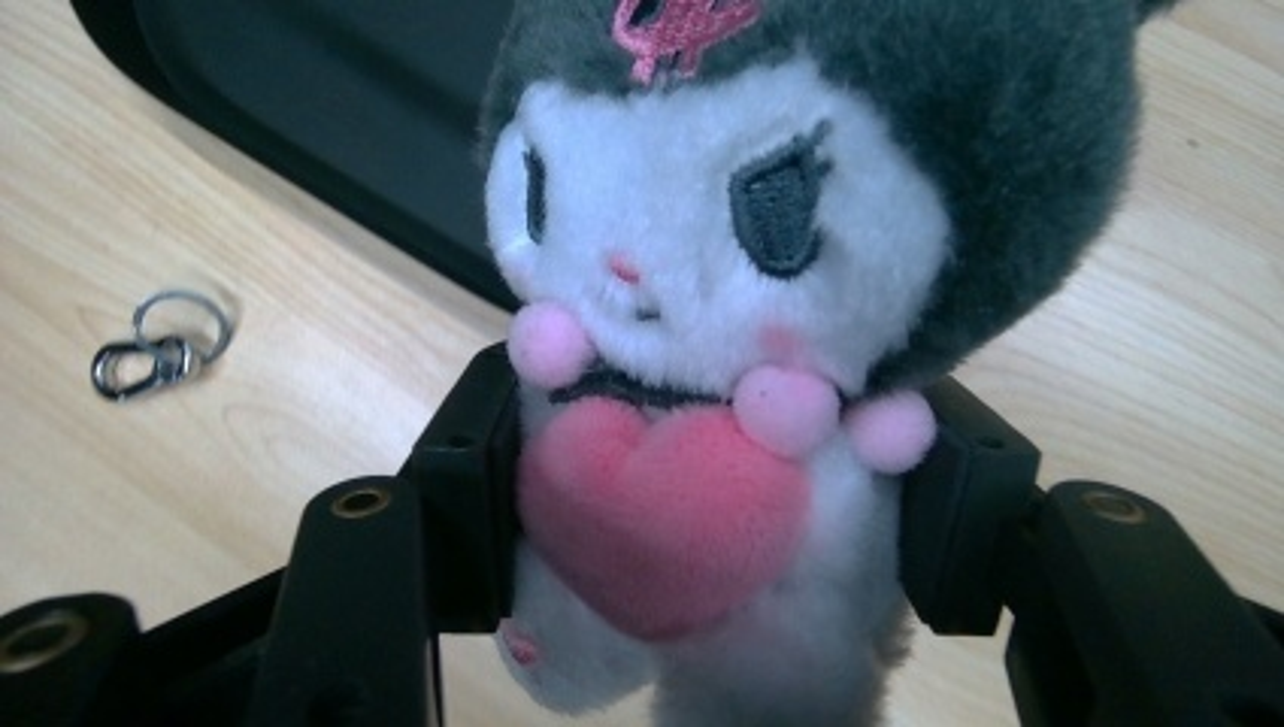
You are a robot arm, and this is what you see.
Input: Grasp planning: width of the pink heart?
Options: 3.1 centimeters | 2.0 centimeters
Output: 3.1 centimeters
